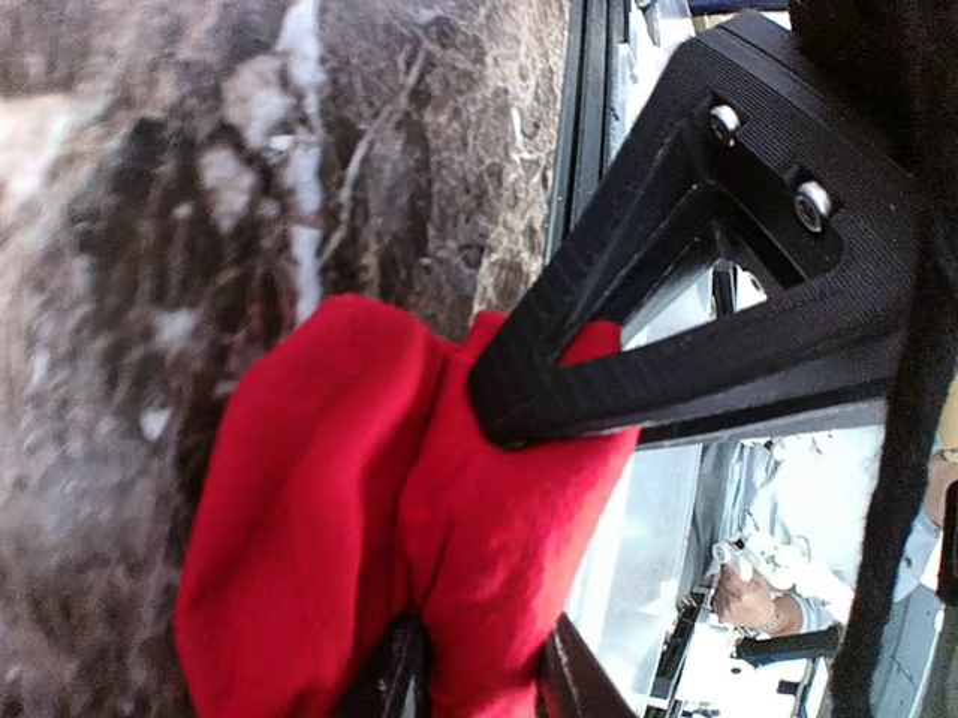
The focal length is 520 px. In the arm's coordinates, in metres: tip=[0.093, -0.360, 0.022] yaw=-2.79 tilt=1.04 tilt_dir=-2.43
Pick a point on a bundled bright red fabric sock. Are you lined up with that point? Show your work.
Bundled bright red fabric sock: at (361, 504)
Spot straight below the gripper: (414, 606)
Offset right in the picture ≈ -0.023 m
Offset up in the picture ≈ 0.034 m
Picture right, in the arm's axes = (cos(yaw), sin(yaw)) = (cos(-2.79), sin(-2.79)) = (-0.939, -0.344)
Picture up, in the arm's axes = (-sin(yaw), cos(yaw)) = (0.344, -0.939)
Move = offset right × picture right + offset up × picture up = -0.023 × (-0.939, -0.344) + 0.034 × (0.344, -0.939) = (0.033, -0.024) m
Goal = tip + move = (0.093, -0.360) + (0.033, -0.024) = (0.126, -0.384) m
Length of the move = √(0.033² + (-0.024)²) = 0.041 m
Lined up (within 0.02 m)? 0.041 ≥ 0.02, so no
